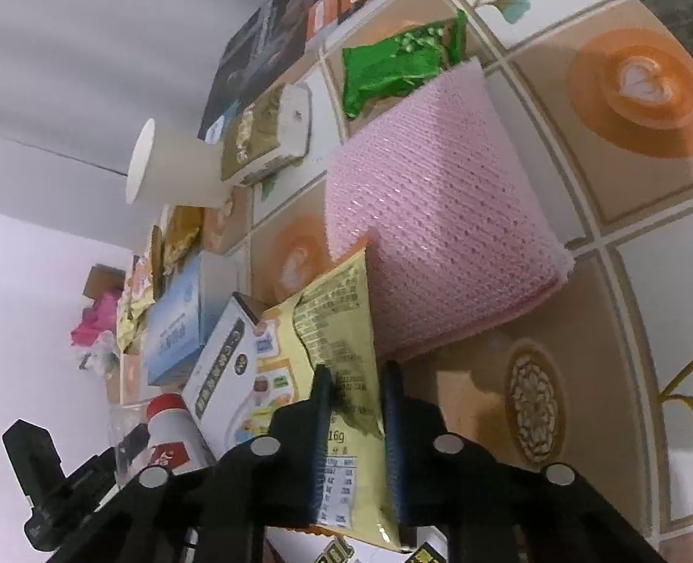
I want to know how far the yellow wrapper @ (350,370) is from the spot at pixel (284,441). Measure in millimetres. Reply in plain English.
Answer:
From the yellow wrapper @ (350,370) to the spot at pixel (284,441) it is 33 mm.
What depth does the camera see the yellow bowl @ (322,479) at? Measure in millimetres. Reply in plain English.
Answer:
I don't see the yellow bowl anywhere in the frame.
